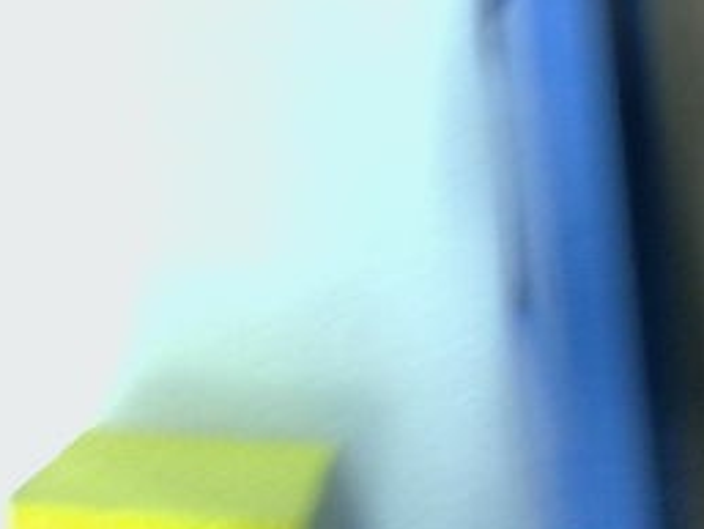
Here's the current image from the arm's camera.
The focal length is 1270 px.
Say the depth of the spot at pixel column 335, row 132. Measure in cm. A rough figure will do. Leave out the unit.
28
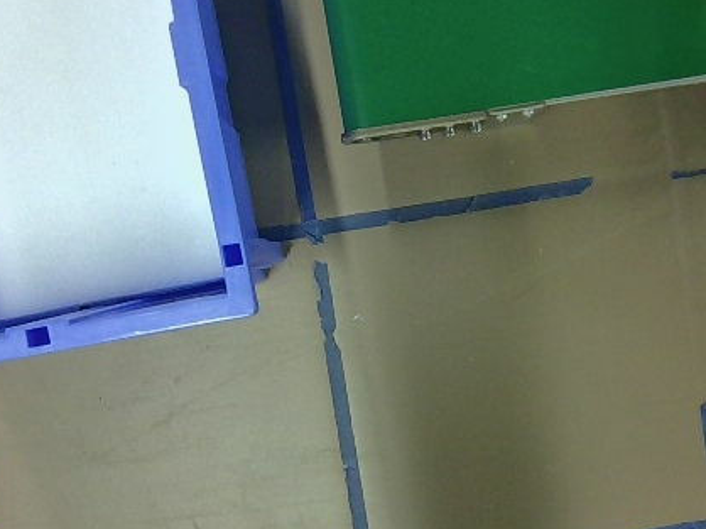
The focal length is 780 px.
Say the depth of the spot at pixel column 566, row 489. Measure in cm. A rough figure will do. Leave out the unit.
50
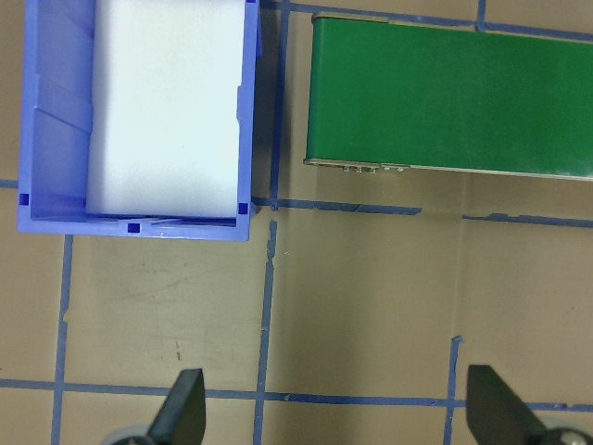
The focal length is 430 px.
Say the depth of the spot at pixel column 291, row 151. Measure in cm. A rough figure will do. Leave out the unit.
52
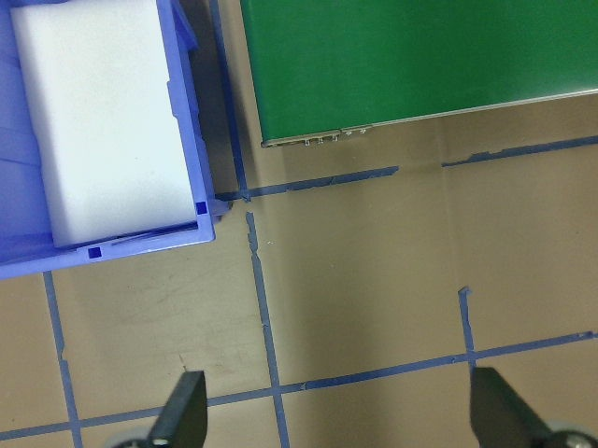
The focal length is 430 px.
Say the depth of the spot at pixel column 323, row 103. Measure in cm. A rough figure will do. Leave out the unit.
43
